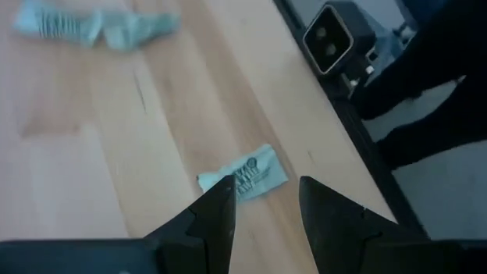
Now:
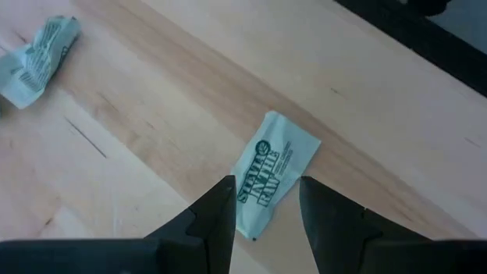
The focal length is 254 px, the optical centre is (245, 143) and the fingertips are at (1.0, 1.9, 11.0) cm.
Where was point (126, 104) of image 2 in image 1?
[179, 88]
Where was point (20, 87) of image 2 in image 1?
[118, 35]
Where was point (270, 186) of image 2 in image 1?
[244, 187]
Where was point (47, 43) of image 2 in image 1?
[154, 24]
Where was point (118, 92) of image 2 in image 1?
[178, 78]
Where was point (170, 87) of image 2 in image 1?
[213, 96]
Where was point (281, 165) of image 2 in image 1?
[258, 178]
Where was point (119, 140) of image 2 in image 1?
[161, 106]
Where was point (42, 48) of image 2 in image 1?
[149, 24]
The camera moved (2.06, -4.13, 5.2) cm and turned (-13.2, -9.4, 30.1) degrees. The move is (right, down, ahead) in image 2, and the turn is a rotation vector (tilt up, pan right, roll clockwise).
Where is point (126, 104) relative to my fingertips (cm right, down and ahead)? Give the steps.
In image 1: (179, 88)
Lens distortion: small
With the camera's turn undone = (179, 88) rotated by (13.2, 9.4, -30.1) degrees = (183, 61)
Parallax in x = 183 - 126 = 57 px
Pixels from centre = 183 - 245 = -62 px
Depth = (focal length × move right - pixels from centre × move ahead) / parallax = (254 × 2.06 - (-62) × 5.2) / 57 = (523.24 - (-322.4)) / 57 = 845.64 / 57 = 14.8 cm
Right of the camera = (x - centre x) × depth / focal length = (126 - 245) × 14.8 / 254 = -6.9 cm
Down from the camera = (y - centre y) × depth / focal length = (104 - 143) × 14.8 / 254 = -2.3 cm
From the fingertips = (right, down, depth) - fingertips = (-6.9, -2.3, 14.8) - (1.0, 1.9, 11.0) = (-7.9, -4.2, 3.8) cm
Is that point where the fingertips would close? no
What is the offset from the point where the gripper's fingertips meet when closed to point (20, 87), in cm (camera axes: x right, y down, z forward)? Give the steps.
In image 1: (118, 35)
Lens distortion: small
With the camera's turn undone = (118, 35) rotated by (13.2, 9.4, -30.1) degrees = (105, 46)
Parallax in x = 105 - 20 = 85 px
Pixels from centre = 105 - 245 = -140 px
Depth = (focal length × move right - pixels from centre × move ahead) / parallax = (254 × 2.06 - (-140) × 5.2) / 85 = (523.24 - (-728)) / 85 = 1251.24 / 85 = 14.7 cm
Right of the camera ≈ -13.2 cm
Down from the camera ≈ -3.2 cm
From the fingertips = (right, down, depth) - fingertips = (-13.2, -3.2, 14.7) - (1.0, 1.9, 11.0) = (-14.2, -5.1, 3.7) cm
Is that point where the fingertips would close? no
